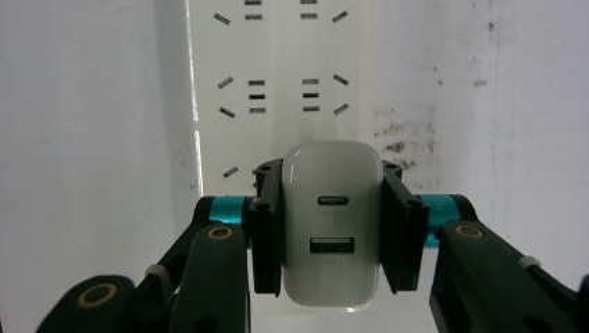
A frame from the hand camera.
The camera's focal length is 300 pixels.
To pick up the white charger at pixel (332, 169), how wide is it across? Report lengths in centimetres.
3
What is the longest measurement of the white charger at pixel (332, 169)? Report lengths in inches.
2
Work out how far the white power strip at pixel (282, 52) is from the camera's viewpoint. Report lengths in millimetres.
138
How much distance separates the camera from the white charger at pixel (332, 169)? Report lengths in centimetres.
9
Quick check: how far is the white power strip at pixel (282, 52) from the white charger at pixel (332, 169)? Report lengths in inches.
3
